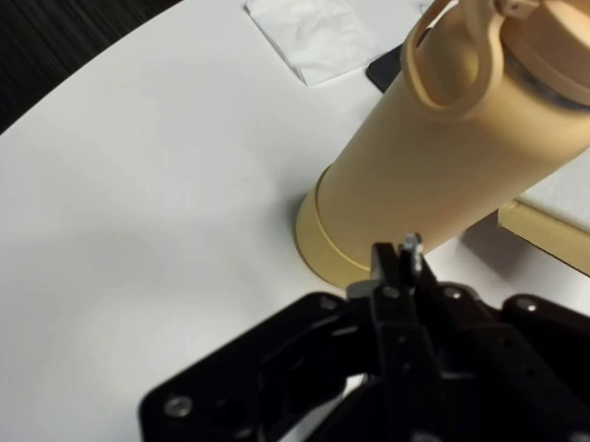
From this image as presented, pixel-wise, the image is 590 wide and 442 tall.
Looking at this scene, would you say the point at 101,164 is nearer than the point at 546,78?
No

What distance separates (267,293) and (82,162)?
0.158 m

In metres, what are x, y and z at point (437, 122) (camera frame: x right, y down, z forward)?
(0.060, -0.042, 0.189)

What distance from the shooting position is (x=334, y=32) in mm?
457

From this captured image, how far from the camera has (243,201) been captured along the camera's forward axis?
1.136ft

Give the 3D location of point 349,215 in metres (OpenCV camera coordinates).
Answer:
(0.033, -0.004, 0.274)

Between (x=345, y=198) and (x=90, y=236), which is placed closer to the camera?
(x=345, y=198)

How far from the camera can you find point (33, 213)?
0.963 feet

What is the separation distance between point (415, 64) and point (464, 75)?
28 millimetres

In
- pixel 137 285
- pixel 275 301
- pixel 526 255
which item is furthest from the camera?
pixel 526 255

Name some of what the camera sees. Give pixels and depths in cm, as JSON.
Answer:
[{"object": "spoon", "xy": [413, 250], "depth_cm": 15.6}]

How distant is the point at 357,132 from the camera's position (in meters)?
0.262

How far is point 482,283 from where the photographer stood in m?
0.388

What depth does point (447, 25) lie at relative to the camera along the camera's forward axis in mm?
183

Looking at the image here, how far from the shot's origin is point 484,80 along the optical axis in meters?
0.165

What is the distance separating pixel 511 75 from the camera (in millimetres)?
171

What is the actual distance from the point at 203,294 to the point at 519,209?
260 mm

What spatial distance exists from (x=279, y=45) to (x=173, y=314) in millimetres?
272
